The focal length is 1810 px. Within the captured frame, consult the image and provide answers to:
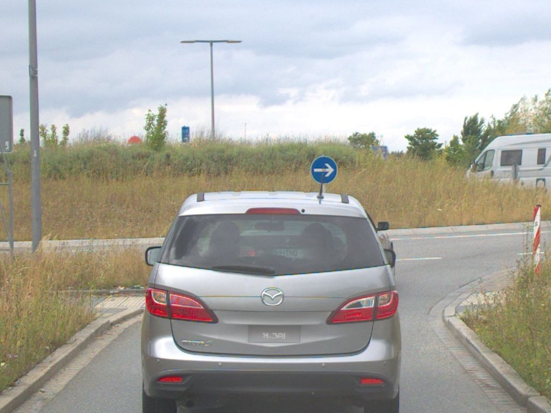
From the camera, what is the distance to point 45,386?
14094 millimetres

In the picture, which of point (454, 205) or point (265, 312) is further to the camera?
point (454, 205)

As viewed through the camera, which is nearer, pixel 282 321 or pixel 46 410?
pixel 282 321

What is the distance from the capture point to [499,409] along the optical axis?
13.5 m

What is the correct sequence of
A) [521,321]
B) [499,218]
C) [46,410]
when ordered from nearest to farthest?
[46,410] < [521,321] < [499,218]

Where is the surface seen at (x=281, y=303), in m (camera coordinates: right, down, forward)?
(0.04, 0.60, 11.38)

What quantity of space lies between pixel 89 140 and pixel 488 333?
29.8 m

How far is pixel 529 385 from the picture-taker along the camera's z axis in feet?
46.2

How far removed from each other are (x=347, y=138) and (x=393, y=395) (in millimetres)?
36209

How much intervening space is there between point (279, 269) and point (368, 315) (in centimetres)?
63

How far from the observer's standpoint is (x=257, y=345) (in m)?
11.4

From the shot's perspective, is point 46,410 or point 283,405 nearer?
point 283,405

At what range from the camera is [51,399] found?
13934 mm

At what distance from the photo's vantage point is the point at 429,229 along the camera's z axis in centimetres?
3797

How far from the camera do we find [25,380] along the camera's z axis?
13458mm

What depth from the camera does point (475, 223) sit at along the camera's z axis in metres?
38.9

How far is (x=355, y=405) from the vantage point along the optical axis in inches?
464

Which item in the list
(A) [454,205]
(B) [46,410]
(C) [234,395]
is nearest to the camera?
(C) [234,395]

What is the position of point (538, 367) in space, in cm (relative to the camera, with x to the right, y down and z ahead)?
(212, 130, 1458)

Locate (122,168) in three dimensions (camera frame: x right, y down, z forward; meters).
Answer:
(-3.72, -0.91, 43.86)

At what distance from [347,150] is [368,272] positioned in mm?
35655

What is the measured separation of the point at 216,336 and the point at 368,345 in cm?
96

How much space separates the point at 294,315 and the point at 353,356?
455 millimetres
